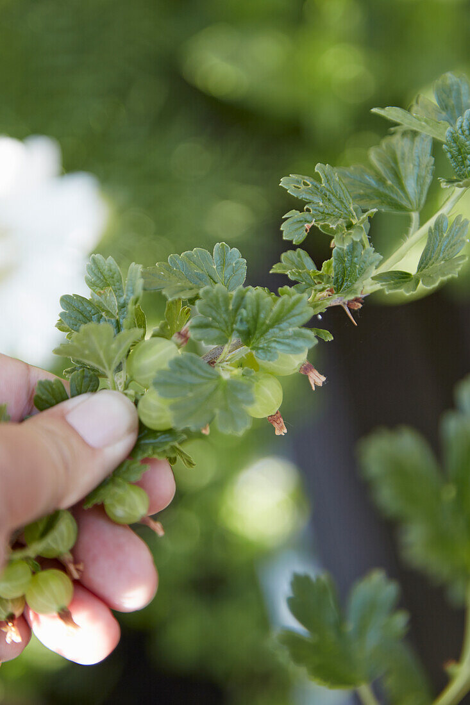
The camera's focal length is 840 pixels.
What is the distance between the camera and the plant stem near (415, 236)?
Somewhere near 17.8 cm.
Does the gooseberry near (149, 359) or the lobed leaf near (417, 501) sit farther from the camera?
Probably the lobed leaf.
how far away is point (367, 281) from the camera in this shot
I'd estimate 16.9 cm.
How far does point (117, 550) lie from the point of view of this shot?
About 20.2 cm from the camera.
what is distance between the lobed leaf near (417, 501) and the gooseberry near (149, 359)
About 7.3 cm apart.
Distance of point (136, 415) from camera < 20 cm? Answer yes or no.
Yes.
